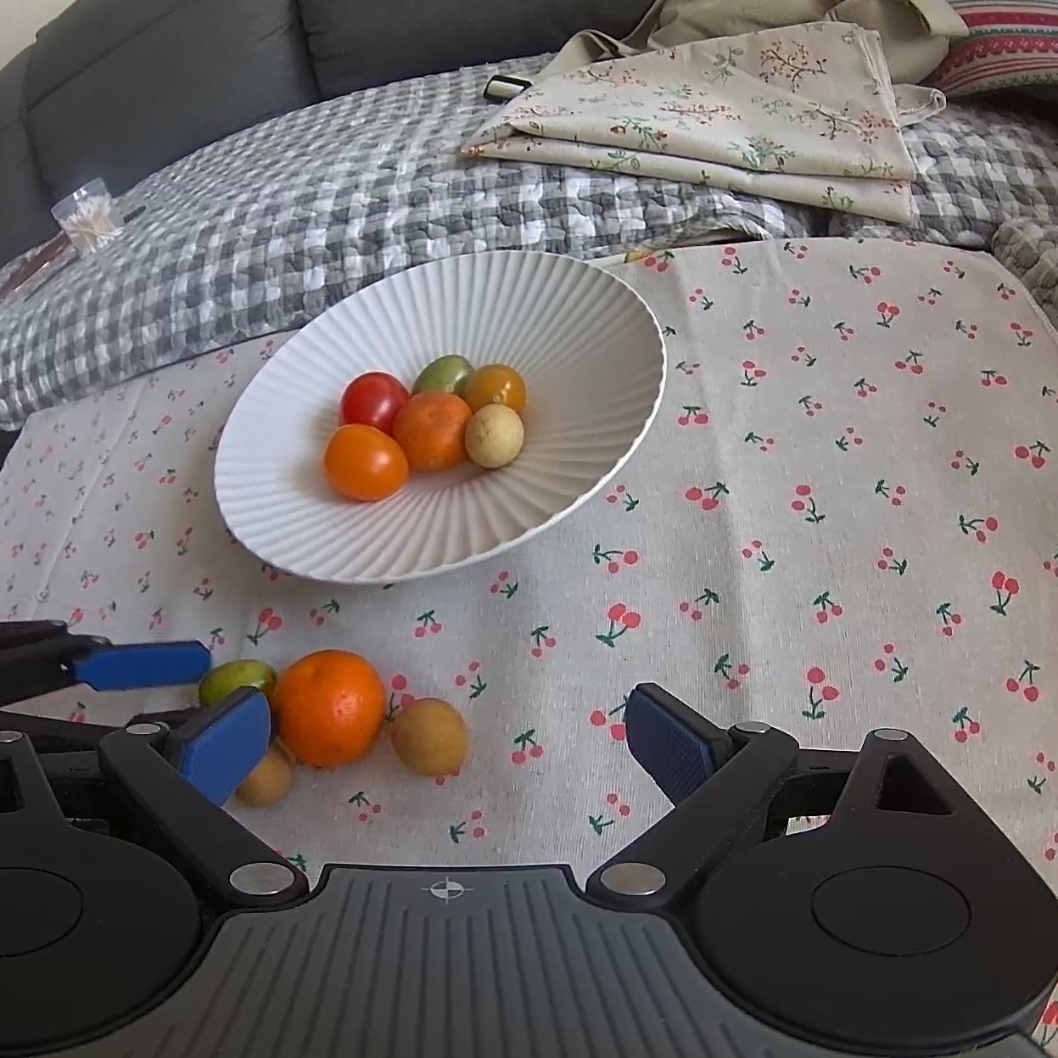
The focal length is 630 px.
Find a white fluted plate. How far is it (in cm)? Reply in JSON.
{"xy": [586, 347], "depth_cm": 28.0}
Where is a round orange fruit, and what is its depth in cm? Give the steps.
Position in the image: (327, 703)
Opposite edges: (328, 650), (328, 766)
Span in pixels = 766 - 650 = 116 px
Physical span: about 4.2 cm
Distance = focal length * physical span / span in pixels = 630 * 4.2 / 116 = 22.8 cm
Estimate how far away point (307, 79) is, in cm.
73.8
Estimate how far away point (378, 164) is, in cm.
44.2
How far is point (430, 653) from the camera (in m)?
0.246
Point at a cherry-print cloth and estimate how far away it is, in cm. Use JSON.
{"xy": [864, 519], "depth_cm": 21.1}
